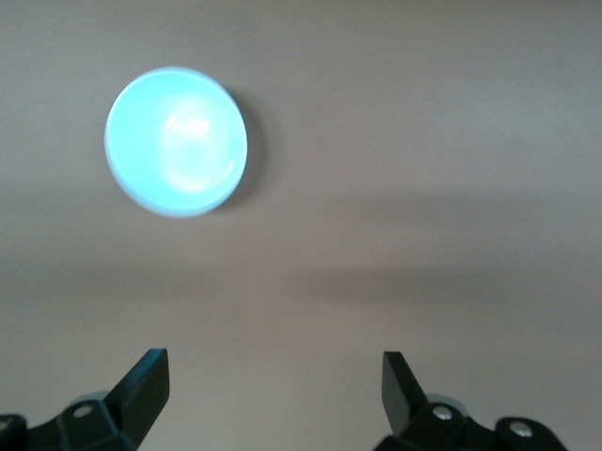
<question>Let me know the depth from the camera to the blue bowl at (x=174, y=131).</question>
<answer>341 millimetres</answer>
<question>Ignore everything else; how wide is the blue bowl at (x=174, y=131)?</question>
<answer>118 millimetres</answer>
